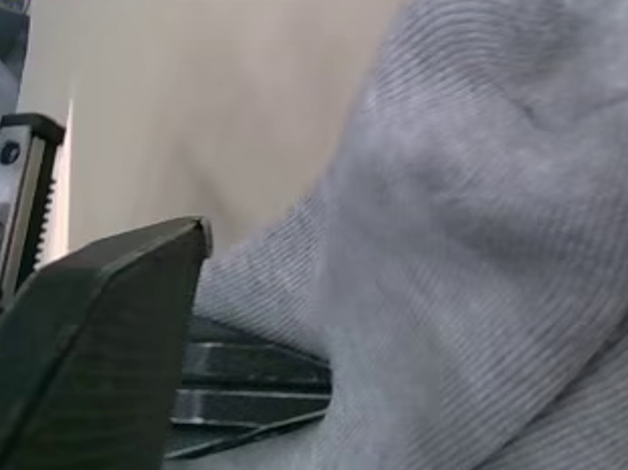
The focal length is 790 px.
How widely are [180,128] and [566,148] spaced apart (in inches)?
8.52

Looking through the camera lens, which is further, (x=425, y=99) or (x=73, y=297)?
(x=425, y=99)

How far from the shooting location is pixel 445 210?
10.4 cm

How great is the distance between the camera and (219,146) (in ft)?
0.818

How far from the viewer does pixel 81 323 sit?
2.79 inches

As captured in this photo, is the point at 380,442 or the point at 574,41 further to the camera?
the point at 380,442

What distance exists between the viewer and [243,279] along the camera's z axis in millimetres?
178

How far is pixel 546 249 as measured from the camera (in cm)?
9.2

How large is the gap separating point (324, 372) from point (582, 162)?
8.5 cm

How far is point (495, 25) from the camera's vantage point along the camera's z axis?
9.3 centimetres

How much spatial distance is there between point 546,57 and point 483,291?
3.2cm

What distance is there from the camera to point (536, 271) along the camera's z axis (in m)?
0.095

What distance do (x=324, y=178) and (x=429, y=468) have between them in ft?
0.188

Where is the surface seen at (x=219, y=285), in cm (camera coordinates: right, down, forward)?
(-2.0, 1.1, 18.3)

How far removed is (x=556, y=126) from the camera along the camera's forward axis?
8.9cm

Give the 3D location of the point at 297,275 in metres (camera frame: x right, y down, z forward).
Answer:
(-0.003, 0.008, 0.164)

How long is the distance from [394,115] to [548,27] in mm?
27

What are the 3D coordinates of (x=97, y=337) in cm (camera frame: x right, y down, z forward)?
(-1.8, 0.9, 7.3)

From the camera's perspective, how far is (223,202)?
9.36 inches

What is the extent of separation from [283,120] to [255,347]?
6.3 centimetres
